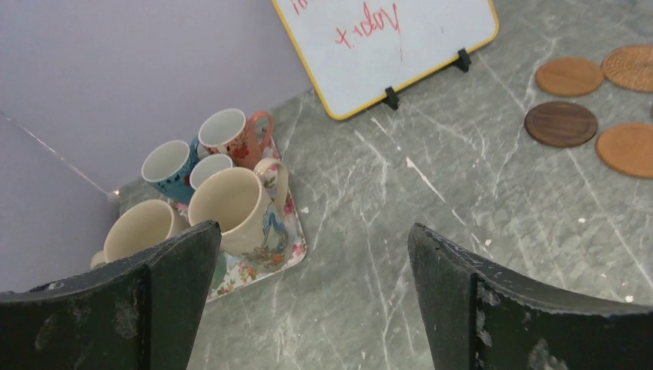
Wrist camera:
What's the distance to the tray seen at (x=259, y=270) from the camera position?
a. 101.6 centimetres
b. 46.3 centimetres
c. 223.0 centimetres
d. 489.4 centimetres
b
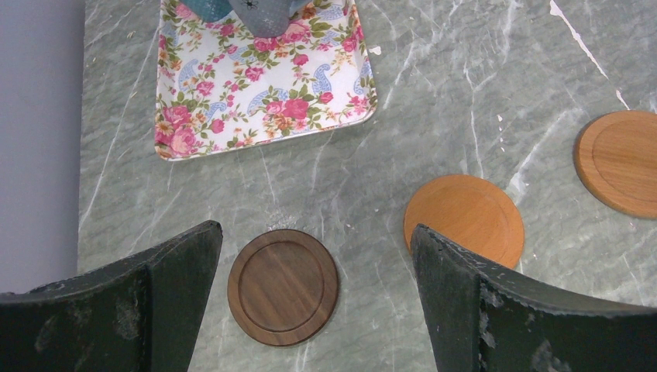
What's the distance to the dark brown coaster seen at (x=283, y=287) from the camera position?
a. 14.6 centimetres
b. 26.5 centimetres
b
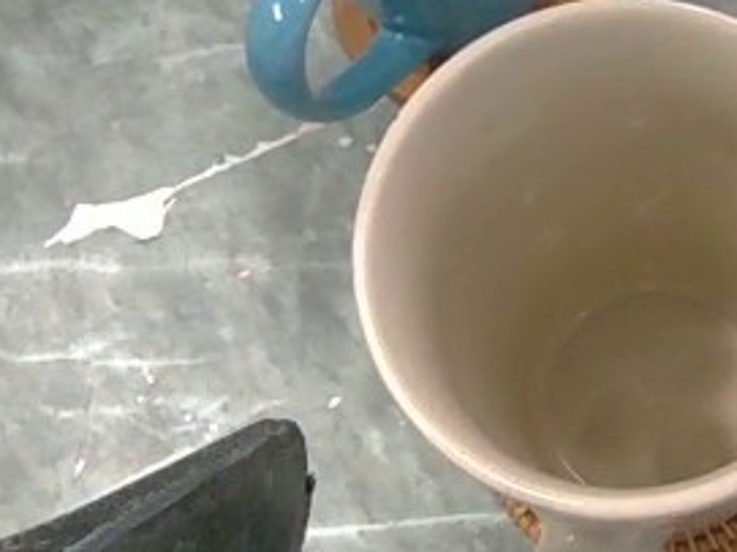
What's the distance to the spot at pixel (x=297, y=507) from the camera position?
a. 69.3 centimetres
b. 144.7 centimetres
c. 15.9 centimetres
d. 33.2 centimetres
c
